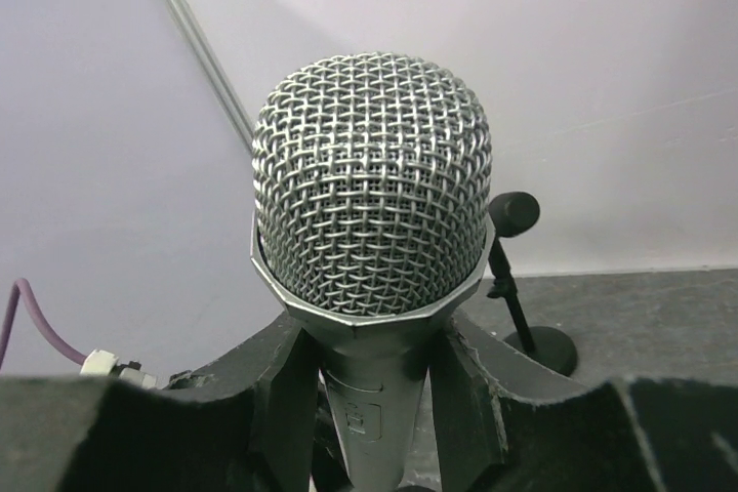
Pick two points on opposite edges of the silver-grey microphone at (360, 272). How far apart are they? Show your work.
Physical size ~ 4.5 cm
Edge pixels: (259, 272), (482, 272)
Size in the image = 482 - 259 = 223 px
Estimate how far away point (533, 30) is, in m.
0.60
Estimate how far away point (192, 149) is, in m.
0.91
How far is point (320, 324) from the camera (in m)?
0.09
